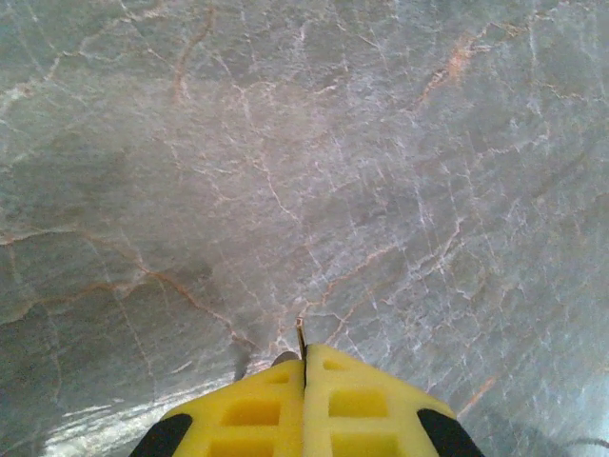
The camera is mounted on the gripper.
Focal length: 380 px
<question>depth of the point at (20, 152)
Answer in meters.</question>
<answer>0.089 m</answer>
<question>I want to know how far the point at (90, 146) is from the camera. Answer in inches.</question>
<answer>3.8 in</answer>
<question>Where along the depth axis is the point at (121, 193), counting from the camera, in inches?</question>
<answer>4.0 in</answer>
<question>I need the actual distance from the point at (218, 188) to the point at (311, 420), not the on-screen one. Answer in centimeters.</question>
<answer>7.5 cm</answer>
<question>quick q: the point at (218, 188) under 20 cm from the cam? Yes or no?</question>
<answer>yes</answer>
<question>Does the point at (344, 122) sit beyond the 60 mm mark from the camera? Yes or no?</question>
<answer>yes</answer>
